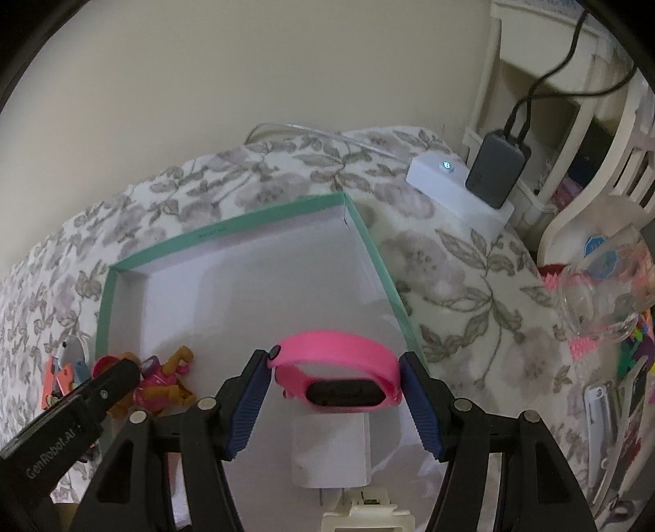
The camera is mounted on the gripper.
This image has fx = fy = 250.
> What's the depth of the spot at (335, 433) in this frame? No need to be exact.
11 cm.
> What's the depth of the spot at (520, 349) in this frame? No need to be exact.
16 cm.
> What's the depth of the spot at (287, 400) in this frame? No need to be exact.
15 cm.
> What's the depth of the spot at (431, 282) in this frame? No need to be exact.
19 cm.
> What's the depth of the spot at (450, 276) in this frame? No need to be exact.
19 cm.
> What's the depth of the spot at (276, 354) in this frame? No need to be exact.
10 cm.
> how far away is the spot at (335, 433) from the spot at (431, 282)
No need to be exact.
13 cm.
